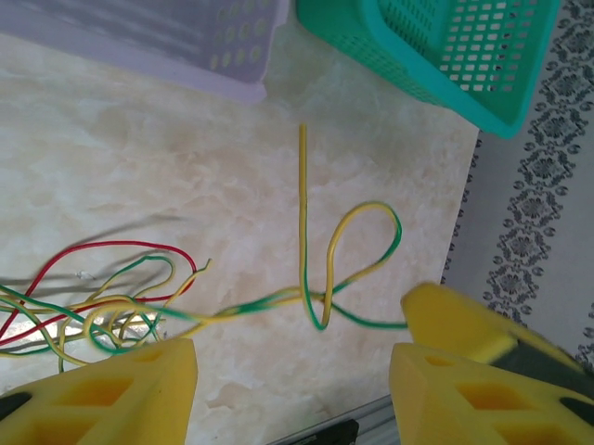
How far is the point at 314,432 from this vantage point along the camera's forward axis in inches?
17.26

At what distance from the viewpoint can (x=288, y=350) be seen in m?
0.376

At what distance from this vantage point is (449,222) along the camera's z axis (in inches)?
20.89

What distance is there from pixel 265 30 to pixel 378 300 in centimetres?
35.3

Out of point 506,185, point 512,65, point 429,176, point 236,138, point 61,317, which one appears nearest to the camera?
point 61,317

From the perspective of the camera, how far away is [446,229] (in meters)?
0.532

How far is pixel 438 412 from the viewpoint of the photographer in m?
0.066

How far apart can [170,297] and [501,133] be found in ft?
1.074

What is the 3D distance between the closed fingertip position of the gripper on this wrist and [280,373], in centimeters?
30.7

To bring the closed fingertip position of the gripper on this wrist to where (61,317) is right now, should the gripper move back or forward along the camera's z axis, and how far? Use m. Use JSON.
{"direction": "forward", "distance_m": 0.124}

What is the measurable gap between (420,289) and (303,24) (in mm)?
240

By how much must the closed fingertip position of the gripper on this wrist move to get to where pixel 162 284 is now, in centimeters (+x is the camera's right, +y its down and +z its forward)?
(-9.4, 0.8, 17.1)

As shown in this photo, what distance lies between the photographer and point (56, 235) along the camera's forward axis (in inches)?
8.74

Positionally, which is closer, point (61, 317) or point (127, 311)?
point (61, 317)

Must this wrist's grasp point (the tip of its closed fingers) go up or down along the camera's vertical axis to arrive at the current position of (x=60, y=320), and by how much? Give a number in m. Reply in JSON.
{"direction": "down", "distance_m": 0.027}

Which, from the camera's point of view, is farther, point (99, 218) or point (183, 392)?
point (99, 218)

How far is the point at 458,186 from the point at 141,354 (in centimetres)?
53.0

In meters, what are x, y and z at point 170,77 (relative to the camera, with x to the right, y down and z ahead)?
(-0.054, -0.067, 0.164)

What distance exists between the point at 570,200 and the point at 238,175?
0.481 metres

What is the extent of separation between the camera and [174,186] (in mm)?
262

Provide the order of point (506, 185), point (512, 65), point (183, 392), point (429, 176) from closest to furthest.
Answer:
point (183, 392)
point (512, 65)
point (429, 176)
point (506, 185)

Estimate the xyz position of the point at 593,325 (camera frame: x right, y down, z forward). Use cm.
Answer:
(40.0, 13.3, 47.7)

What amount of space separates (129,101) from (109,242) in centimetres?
9.2

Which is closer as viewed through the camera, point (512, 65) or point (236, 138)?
point (236, 138)

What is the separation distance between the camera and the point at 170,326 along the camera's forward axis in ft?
0.935

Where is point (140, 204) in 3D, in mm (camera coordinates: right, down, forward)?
(-103, -15, 250)

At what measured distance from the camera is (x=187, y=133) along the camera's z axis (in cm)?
25.9
